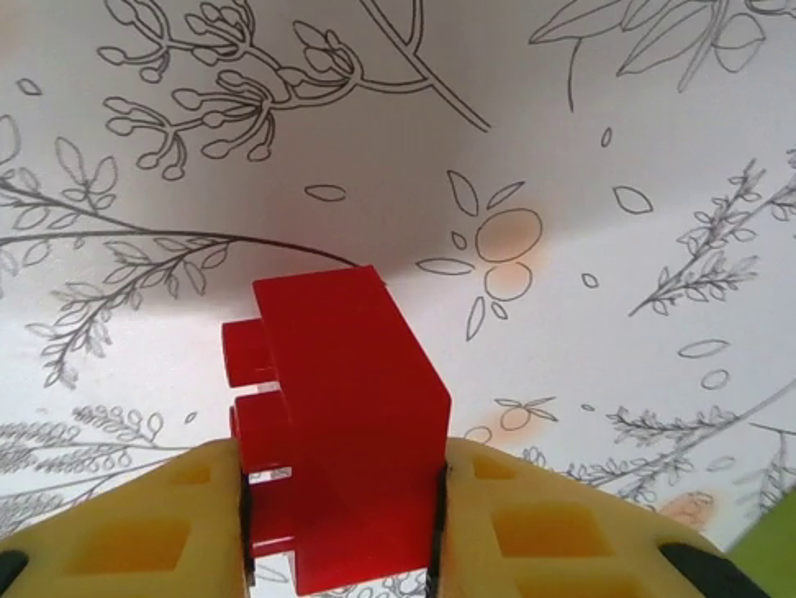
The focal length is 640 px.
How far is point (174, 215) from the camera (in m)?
0.106
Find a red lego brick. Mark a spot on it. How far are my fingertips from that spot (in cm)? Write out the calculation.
Where the fingertips would meet: pixel (340, 474), depth ≈ 9.3 cm
Red lego brick: pixel (344, 395), depth ≈ 7.9 cm
Ahead = object depth − fingertip depth = 7.9 − 9.3 = -1.4 cm
Right of the fingertips ≈ 0.0 cm
Down from the fingertips ≈ -1.5 cm
Straight-line distance = √(ahead² + right² + down²) = √((-1.4)² + 0.0² + (-1.5)²) = 2.1 cm
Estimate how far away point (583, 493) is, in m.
0.073
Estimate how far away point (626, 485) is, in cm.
15.7
